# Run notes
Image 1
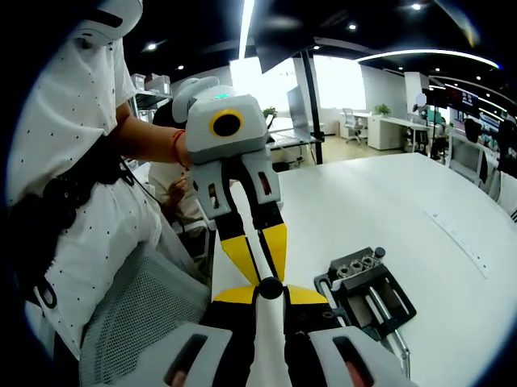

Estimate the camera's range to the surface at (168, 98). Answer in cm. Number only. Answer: 222.4
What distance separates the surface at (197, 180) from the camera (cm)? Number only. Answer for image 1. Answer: 15.3
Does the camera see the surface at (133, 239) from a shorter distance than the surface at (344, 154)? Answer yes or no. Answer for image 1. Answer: yes
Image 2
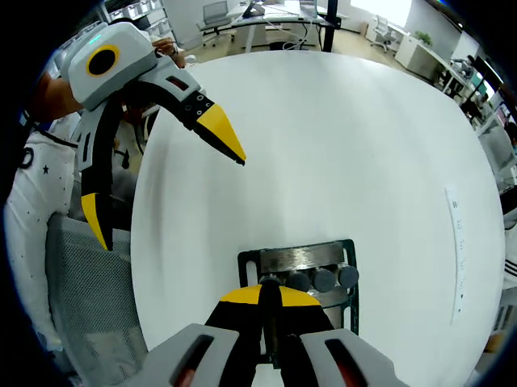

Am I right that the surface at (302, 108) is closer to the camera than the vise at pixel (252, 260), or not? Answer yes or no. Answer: no
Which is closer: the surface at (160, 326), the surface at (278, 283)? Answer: surface at (278, 283)
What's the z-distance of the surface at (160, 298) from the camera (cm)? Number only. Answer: 18.0
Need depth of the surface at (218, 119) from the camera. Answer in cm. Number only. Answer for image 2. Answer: 12.4
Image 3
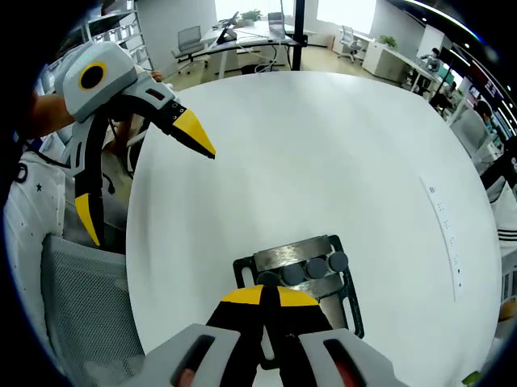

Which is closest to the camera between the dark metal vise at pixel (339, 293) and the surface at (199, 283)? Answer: dark metal vise at pixel (339, 293)
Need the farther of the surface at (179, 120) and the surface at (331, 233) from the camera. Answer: surface at (331, 233)
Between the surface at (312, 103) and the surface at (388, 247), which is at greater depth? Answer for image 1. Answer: surface at (312, 103)
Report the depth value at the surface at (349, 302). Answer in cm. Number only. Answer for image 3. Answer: 17.0
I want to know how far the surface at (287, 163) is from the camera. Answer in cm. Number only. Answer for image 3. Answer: 25.9
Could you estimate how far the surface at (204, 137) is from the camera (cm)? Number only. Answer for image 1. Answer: 12.7
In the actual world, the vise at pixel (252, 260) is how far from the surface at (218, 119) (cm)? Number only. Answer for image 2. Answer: 14.8
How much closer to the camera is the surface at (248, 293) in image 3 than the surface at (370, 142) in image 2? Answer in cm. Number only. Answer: 13.7
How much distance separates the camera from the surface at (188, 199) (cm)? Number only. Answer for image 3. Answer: 23.6
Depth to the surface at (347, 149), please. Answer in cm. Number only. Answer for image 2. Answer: 22.5
